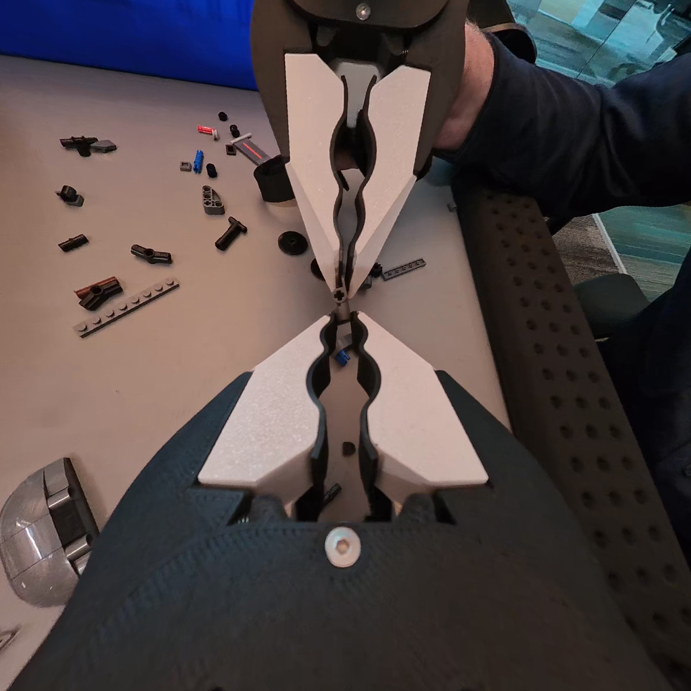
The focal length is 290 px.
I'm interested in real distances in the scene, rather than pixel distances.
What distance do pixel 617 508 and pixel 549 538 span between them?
21.4cm

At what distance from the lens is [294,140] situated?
12.8 centimetres

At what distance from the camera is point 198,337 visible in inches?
7.68

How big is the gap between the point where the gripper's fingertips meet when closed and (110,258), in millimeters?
177

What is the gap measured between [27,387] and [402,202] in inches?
8.85

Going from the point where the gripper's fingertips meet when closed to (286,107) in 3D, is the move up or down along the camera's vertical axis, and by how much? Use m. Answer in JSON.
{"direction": "up", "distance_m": 0.087}

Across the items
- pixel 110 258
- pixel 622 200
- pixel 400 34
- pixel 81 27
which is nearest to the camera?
pixel 400 34

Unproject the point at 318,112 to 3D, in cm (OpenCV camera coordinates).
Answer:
(-1.2, -10.2, 12.6)

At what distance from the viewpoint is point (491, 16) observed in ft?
1.01

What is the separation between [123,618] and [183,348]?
0.556ft

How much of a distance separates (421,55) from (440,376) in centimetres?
13.8

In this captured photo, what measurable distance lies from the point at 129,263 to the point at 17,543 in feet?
0.54

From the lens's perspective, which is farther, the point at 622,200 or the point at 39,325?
the point at 622,200

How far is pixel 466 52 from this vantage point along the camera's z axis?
20.6cm

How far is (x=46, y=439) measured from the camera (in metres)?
0.15

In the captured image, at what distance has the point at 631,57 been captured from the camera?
8.877 feet

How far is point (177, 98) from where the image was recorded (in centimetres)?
27.8

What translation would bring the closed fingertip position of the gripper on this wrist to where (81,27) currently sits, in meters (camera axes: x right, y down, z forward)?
(-0.220, -0.250, 0.090)

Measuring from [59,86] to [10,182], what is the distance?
11.8 centimetres

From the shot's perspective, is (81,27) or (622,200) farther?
(622,200)

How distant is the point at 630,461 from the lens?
0.21 metres

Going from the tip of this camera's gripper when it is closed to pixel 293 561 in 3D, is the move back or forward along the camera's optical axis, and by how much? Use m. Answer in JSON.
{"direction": "back", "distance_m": 0.104}

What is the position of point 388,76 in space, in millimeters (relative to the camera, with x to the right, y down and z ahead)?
(18, -116, 125)

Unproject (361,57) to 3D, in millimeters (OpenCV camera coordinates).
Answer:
(7, -134, 135)

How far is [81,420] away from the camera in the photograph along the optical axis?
16.2 cm

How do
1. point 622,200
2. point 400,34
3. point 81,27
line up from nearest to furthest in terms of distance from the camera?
point 400,34 → point 81,27 → point 622,200

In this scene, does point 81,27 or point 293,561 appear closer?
point 293,561
